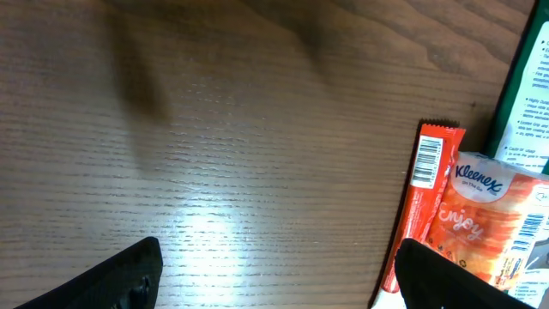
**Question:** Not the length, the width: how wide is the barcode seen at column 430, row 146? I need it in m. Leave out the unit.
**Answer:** 0.015

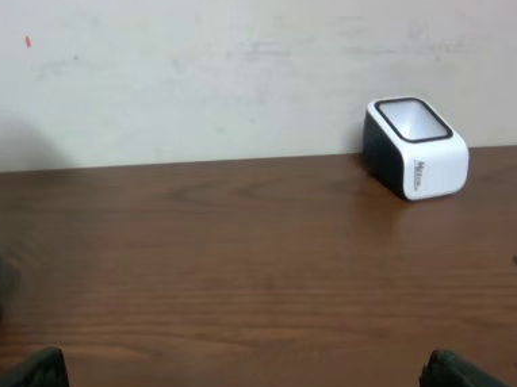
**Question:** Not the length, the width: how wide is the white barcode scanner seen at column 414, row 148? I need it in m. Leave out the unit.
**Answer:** 0.124

